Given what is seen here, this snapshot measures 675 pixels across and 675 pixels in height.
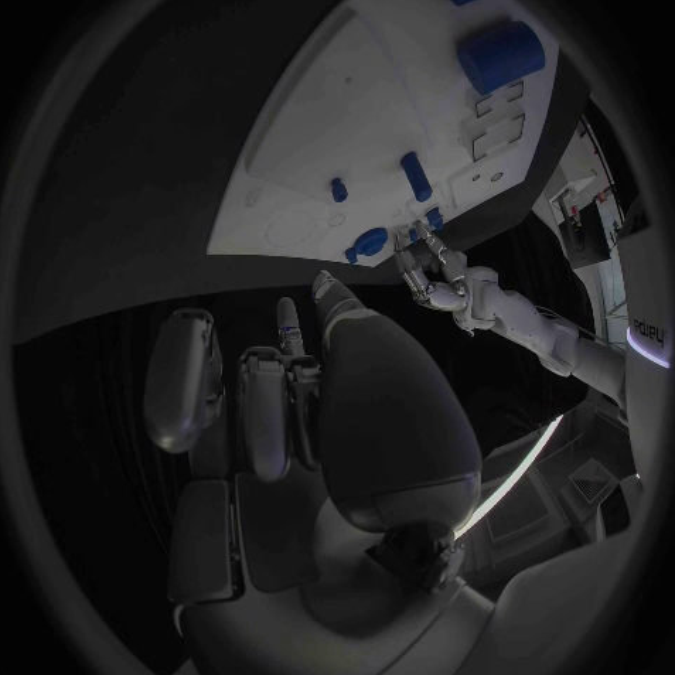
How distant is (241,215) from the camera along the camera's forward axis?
153mm

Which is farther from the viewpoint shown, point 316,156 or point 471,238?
point 471,238

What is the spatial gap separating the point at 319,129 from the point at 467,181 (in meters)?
0.23

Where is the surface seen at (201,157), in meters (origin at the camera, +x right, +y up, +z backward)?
(-0.096, 0.103, -0.090)

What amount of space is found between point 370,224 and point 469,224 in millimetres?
331

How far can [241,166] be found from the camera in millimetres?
108

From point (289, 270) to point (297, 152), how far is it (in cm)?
22.5

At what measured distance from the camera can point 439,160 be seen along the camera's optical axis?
164 mm

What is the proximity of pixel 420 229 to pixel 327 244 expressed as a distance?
0.544 feet

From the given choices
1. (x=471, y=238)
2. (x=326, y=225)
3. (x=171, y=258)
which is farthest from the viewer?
(x=471, y=238)

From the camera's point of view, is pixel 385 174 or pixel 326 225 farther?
pixel 326 225

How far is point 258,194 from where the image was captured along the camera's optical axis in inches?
5.53

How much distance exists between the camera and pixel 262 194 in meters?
0.14

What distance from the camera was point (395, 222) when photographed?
0.937ft

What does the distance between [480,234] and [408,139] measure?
57.8cm

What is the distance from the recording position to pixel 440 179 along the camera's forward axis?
19.8 centimetres

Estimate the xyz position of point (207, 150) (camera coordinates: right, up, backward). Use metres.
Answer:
(-0.090, 0.105, -0.088)

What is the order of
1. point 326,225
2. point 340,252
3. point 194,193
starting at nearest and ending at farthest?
point 194,193 < point 326,225 < point 340,252

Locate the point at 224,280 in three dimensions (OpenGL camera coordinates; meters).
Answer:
(-0.172, 0.069, -0.253)

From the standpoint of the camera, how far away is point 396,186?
17.5cm

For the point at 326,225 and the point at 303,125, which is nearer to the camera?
the point at 303,125

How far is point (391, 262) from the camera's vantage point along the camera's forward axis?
0.49 m

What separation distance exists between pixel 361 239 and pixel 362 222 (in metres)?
0.04
